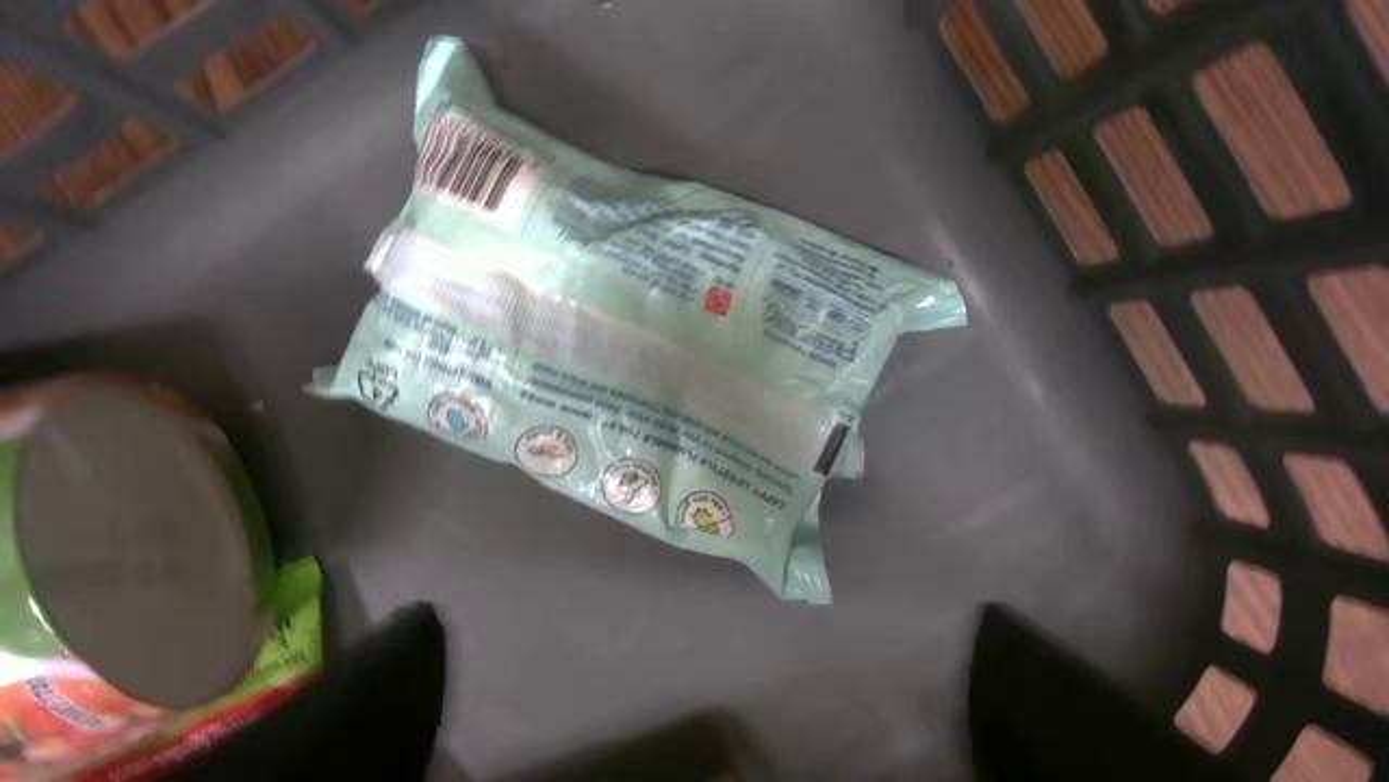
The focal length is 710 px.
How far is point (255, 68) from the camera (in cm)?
14.4
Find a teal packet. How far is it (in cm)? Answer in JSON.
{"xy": [623, 329], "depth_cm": 14.4}
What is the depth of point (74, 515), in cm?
12.0
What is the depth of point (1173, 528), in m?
0.165
